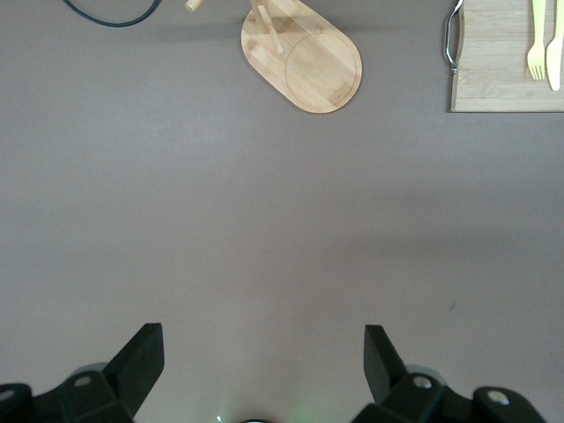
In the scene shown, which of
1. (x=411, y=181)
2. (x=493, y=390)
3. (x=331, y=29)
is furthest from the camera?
(x=411, y=181)

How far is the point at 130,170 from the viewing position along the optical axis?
2.016ft

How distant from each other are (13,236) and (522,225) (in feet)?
3.10

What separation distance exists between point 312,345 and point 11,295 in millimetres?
594

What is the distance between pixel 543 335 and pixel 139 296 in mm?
779

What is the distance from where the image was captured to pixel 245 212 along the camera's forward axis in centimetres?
62.3

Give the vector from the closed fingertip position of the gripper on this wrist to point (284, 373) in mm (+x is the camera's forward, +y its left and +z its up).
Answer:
(512, -9, -252)

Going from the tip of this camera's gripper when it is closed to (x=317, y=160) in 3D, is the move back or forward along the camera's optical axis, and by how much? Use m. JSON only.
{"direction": "forward", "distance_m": 0.440}

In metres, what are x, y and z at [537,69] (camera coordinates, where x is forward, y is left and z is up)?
(0.553, -0.412, 0.238)

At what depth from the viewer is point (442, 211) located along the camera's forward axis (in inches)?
24.20

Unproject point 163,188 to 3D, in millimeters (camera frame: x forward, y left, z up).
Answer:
(619, 220, 49)

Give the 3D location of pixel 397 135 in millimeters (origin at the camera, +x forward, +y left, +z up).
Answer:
(594, -196, 140)

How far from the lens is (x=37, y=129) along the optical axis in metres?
0.60

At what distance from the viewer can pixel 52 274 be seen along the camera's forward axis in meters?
0.65

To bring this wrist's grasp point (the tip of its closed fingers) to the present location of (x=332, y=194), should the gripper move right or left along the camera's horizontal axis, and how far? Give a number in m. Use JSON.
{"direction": "right", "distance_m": 0.096}

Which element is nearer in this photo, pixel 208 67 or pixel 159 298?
pixel 208 67

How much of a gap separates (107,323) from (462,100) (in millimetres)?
768

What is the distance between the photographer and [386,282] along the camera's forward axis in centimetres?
63.9

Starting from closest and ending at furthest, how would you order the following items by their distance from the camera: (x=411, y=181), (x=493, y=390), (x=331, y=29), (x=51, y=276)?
(x=493, y=390)
(x=331, y=29)
(x=411, y=181)
(x=51, y=276)

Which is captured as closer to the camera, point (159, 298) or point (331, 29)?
point (331, 29)

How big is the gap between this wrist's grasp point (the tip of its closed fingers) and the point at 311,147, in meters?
0.48

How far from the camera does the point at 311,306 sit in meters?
0.65

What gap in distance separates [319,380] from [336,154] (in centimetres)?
44.2

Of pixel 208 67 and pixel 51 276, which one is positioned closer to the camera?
pixel 208 67

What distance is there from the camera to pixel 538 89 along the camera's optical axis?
56.0 cm

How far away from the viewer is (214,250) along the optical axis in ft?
2.09

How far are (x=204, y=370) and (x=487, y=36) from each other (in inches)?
30.86
